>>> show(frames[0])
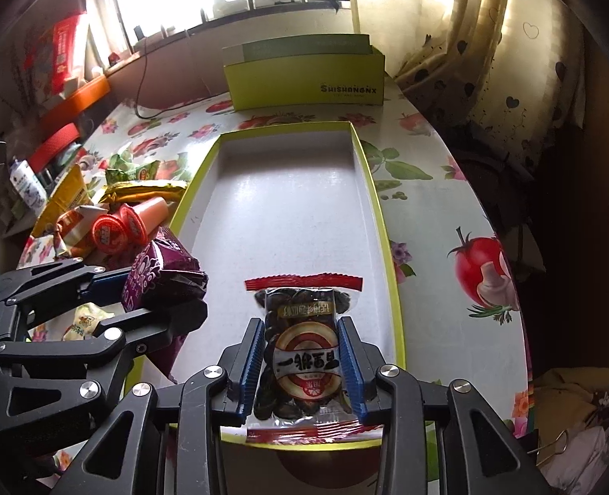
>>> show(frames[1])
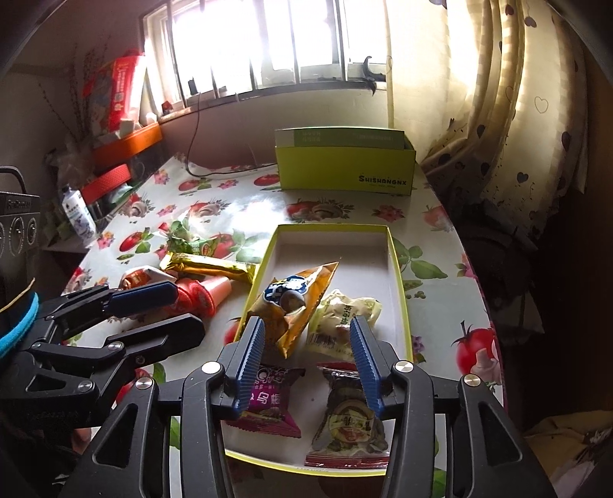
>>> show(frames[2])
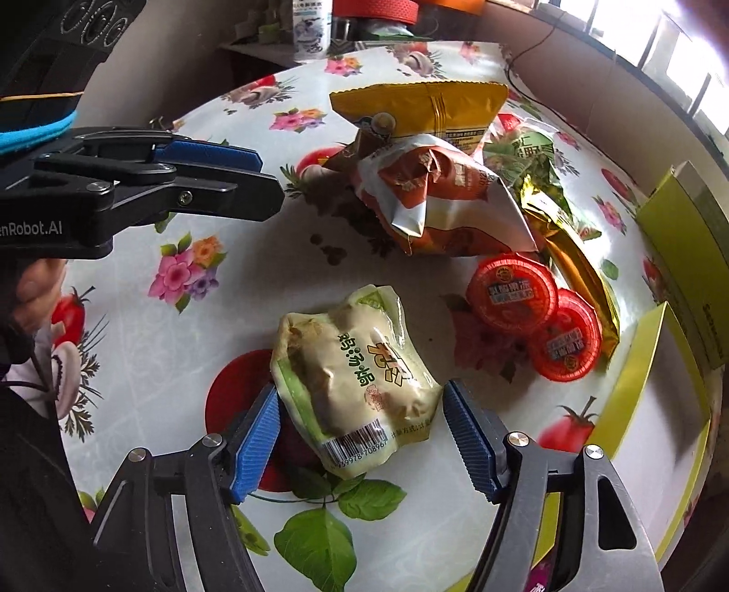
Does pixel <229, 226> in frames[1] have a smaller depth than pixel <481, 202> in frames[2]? nope
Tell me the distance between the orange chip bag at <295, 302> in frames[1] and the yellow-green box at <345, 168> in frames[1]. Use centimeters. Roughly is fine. 33 cm
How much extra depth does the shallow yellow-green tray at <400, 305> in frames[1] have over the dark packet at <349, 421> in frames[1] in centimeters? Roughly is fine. 7 cm
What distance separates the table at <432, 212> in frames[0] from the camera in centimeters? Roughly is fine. 20 cm
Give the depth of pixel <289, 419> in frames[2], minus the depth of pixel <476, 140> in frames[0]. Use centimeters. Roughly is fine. -37 cm
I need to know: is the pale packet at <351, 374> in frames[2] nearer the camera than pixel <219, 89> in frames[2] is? yep
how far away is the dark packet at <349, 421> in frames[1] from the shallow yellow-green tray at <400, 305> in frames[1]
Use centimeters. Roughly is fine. 12 cm
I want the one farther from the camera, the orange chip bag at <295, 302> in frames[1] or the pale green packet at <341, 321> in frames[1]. the pale green packet
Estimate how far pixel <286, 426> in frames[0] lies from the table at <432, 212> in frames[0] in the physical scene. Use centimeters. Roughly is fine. 20 cm
